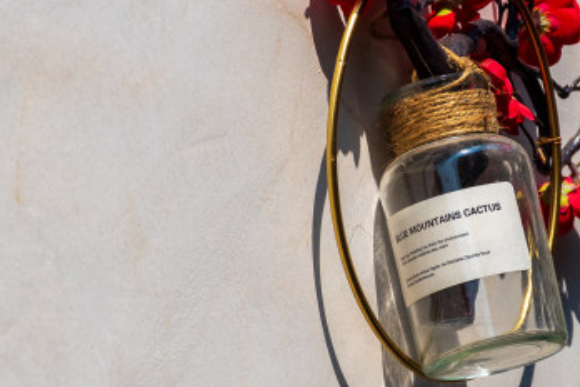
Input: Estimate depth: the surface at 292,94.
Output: roughly 94.5 centimeters
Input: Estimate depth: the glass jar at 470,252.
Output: roughly 89.6 centimeters
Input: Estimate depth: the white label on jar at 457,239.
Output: roughly 89.6 centimeters
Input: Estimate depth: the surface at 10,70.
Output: roughly 85.8 centimeters
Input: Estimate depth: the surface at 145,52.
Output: roughly 89.8 centimeters
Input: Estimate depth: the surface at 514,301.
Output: roughly 92.2 centimeters
